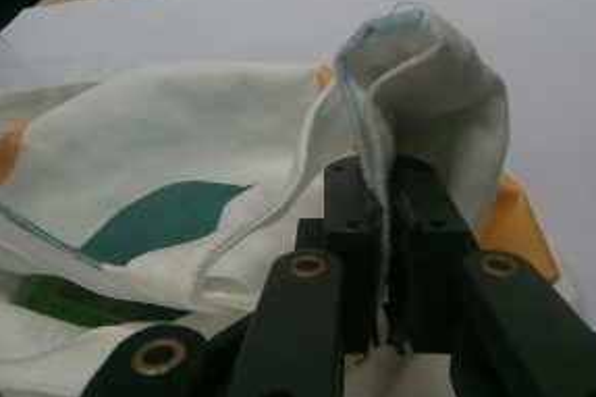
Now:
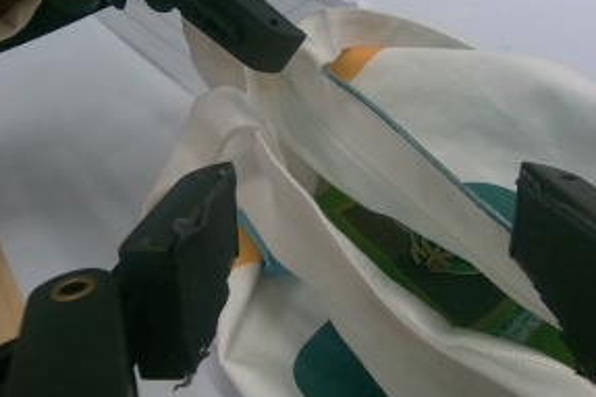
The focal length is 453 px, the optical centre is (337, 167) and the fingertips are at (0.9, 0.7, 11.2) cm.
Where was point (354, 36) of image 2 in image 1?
[6, 120]
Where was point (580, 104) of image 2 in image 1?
[189, 81]
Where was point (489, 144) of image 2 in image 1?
[153, 153]
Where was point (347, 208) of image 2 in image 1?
[61, 287]
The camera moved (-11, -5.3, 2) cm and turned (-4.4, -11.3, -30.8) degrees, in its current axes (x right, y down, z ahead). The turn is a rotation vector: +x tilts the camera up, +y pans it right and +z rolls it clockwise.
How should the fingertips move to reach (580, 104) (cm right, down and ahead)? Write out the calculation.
In image 1: (189, 81)
Lens distortion: small
Corrected for the turn = (189, 81) rotated by (4.4, 11.3, 30.8) degrees = (349, 9)
Parallax in x = 349 - 580 = -231 px
Pixels from centre = 349 - 337 = 12 px
Depth = (focal length × move right - pixels from centre × move ahead) / parallax = (453 × (-11) - 12 × 2) / (-231) = (-4983 - 24) / (-231) = -5007 / (-231) = 21.7 cm
Right of the camera = (x - centre x) × depth / focal length = (580 - 337) × 21.7 / 453 = 11.6 cm
Down from the camera = (y - centre y) × depth / focal length = (104 - 167) × 21.7 / 453 = -3.0 cm
From the fingertips = (right, down, depth) - fingertips = (11.6, -3.0, 21.7) - (0.9, 0.7, 11.2) = (10.7, -3.7, 10.5) cm
Between the fingers? no
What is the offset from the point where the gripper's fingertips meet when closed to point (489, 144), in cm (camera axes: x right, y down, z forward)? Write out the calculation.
In image 1: (153, 153)
Lens distortion: small
Corrected for the turn = (153, 153) rotated by (4.4, 11.3, 30.8) degrees = (285, 55)
Parallax in x = 285 - 489 = -204 px
Pixels from centre = 285 - 337 = -52 px
Depth = (focal length × move right - pixels from centre × move ahead) / parallax = (453 × (-11) - (-52) × 2) / (-204) = (-4983 - (-104)) / (-204) = -4879 / (-204) = 23.9 cm
Right of the camera = (x - centre x) × depth / focal length = (489 - 337) × 23.9 / 453 = 8.0 cm
Down from the camera = (y - centre y) × depth / focal length = (144 - 167) × 23.9 / 453 = -1.2 cm
From the fingertips = (right, down, depth) - fingertips = (8.0, -1.2, 23.9) - (0.9, 0.7, 11.2) = (7.1, -1.9, 12.7) cm
Between the fingers? no
